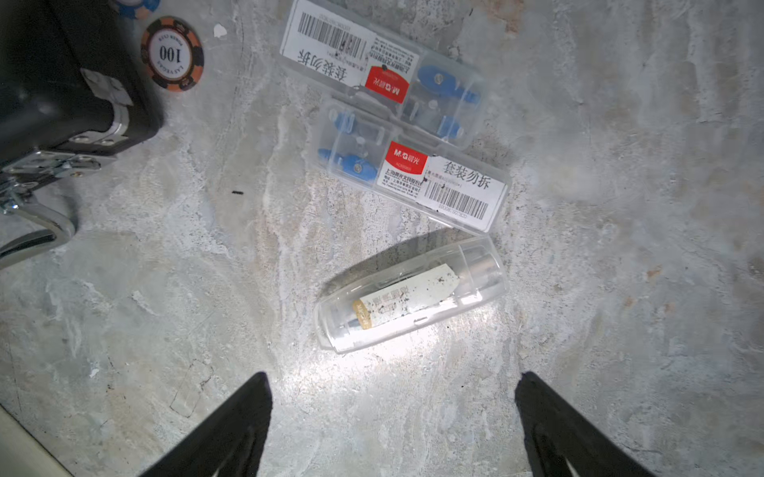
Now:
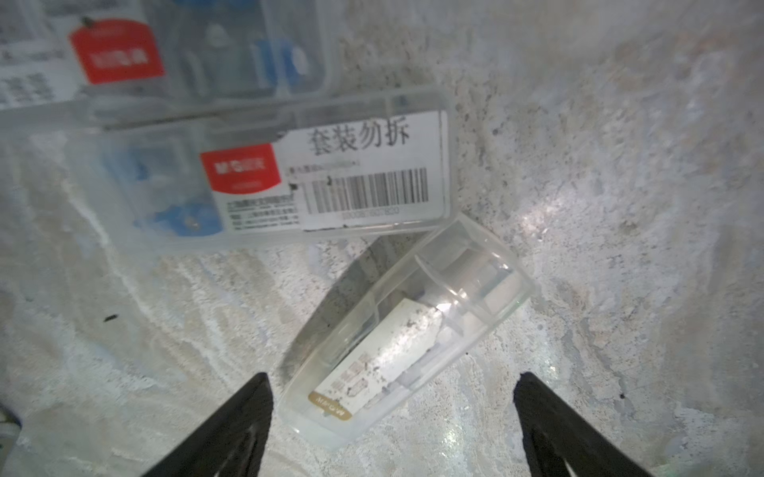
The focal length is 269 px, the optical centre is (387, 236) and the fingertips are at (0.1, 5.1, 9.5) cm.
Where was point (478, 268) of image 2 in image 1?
[486, 269]
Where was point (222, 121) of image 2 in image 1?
[410, 134]
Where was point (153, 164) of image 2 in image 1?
[363, 131]
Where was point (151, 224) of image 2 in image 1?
[335, 156]
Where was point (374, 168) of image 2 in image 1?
[466, 192]
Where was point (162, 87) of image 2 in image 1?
[395, 106]
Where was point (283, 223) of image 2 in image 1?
[408, 193]
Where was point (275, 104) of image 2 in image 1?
[439, 141]
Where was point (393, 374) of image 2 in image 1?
[413, 307]
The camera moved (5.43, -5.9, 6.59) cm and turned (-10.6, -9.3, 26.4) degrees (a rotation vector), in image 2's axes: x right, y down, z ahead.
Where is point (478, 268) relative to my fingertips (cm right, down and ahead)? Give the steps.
In image 1: (486, 269)
Lens distortion: small
Without the rotation = (486, 269) rotated by (10.6, 9.3, -26.4) degrees = (532, 159)
Shift in y = 159 − 268 = -109 px
Pixels from centre = 159 − 236 = -77 px
Depth = (focal length × move down − pixels from centre × move ahead) ÷ shift = (269 × (-5.9) − (-77) × 6.59) ÷ (-109) = (-1587.1 − (-507.43)) ÷ (-109) = -1079.67 ÷ (-109) = 9.9 cm
Right of the camera = (x − centre x) × depth ÷ focal length = (478 − 387) × 9.9 ÷ 269 = 3.3 cm
Down from the camera = (y − centre y) × depth ÷ focal length = (268 − 236) × 9.9 ÷ 269 = 1.2 cm
From the fingertips = (right, down, depth) − fingertips = (3.3, 1.2, 9.9) − (0.1, 5.1, 9.5) = (3.2, -3.9, 0.4) cm
Is that point where the fingertips would close? no
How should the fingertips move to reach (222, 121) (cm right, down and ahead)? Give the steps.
In image 1: (410, 134)
Lens distortion: small
Without the rotation = (410, 134) rotated by (10.6, 9.3, -26.4) degrees = (392, 62)
Shift in x = 392 − 222 = 170 px
Pixels from centre = 392 − 387 = 5 px
Depth = (focal length × move right − pixels from centre × move ahead) ÷ shift = (269 × 5.43 − 5 × 6.59) ÷ 170 = (1460.67 − 32.95) ÷ 170 = 1427.72 ÷ 170 = 8.4 cm
Right of the camera ≈ -5.2 cm
Down from the camera ≈ -3.4 cm
From the fingertips = (right, down, depth) − fingertips = (-5.2, -3.4, 8.4) − (0.1, 5.1, 9.5) = (-5.3, -8.5, -1.1) cm
Is that point where the fingertips would close? no
